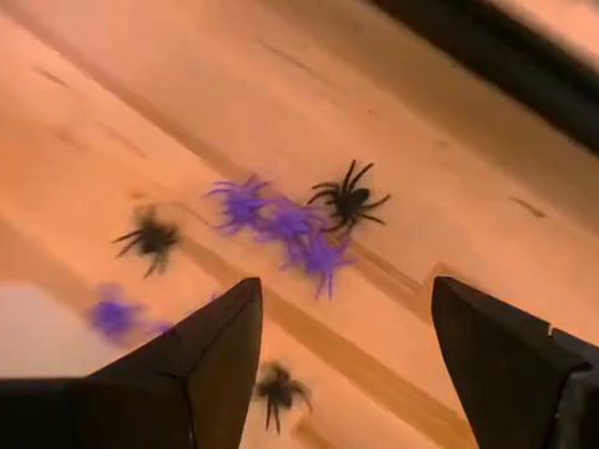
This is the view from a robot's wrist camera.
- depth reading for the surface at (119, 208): 20.2 cm
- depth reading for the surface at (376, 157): 17.3 cm
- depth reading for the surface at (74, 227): 20.8 cm
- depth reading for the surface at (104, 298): 20.9 cm
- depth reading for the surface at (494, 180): 16.4 cm
